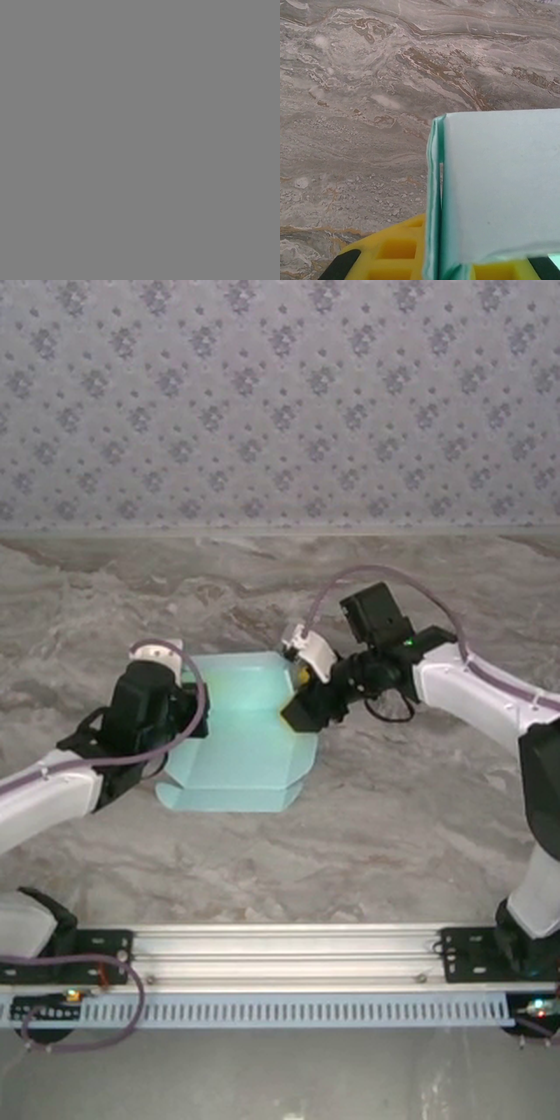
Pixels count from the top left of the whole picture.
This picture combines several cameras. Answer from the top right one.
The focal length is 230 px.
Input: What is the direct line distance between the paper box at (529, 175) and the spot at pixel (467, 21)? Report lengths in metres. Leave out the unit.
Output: 0.362
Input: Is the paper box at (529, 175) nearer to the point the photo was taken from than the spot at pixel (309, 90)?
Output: yep
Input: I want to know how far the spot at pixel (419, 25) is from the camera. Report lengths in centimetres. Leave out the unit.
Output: 33.1
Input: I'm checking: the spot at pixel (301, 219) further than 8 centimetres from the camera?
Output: yep
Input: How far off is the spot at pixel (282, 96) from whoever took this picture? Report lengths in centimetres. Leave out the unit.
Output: 23.5
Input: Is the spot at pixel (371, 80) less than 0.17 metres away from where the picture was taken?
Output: nope
